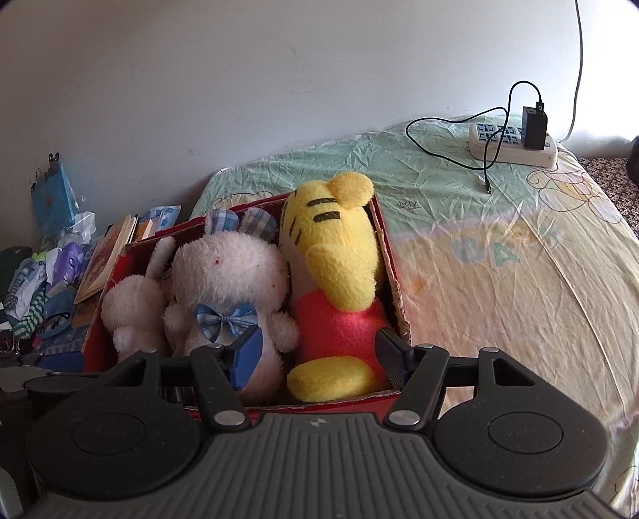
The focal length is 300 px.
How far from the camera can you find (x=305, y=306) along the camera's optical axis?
19.2cm

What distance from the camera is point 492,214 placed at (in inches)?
13.95

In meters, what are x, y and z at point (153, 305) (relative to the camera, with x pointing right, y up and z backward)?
(-0.159, -0.041, -0.248)

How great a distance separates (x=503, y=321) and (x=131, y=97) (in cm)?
78.3

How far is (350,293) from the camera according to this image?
0.166m

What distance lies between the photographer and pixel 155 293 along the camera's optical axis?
0.255 m

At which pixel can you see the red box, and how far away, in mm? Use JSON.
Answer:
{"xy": [393, 276], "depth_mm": 184}

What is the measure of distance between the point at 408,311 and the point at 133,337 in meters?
0.270

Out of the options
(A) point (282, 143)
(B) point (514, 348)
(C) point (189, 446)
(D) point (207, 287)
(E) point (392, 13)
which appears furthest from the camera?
(A) point (282, 143)

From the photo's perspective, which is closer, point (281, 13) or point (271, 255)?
point (271, 255)

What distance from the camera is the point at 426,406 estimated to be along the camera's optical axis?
6.0 cm

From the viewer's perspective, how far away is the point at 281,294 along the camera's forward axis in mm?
194

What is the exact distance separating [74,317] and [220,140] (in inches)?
20.04

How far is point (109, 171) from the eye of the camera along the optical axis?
24.40 inches

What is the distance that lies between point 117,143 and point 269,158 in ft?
1.325

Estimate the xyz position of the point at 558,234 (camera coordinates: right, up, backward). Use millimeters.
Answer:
(315, 37, -299)

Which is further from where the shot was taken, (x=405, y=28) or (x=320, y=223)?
(x=405, y=28)

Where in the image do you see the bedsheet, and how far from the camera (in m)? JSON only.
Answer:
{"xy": [499, 260], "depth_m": 0.307}

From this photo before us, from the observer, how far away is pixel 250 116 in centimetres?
55.5
